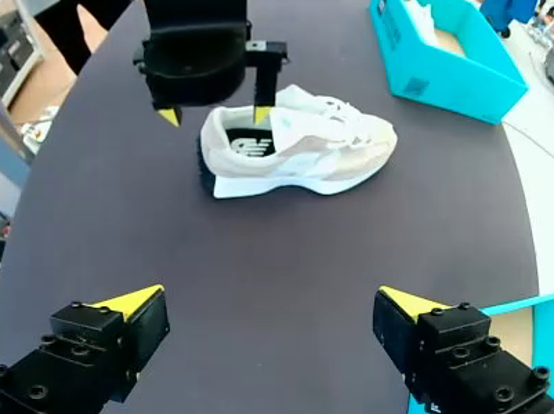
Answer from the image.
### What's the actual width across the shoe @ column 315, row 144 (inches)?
It's about 5.1 in across.

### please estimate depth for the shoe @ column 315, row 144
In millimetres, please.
Depth: 326 mm.

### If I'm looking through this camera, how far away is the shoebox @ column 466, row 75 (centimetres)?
It's roughly 43.0 cm from the lens.

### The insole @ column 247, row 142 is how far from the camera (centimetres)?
It's about 38.7 cm away.

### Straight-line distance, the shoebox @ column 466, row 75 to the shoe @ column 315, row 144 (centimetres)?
36.9 cm or so.

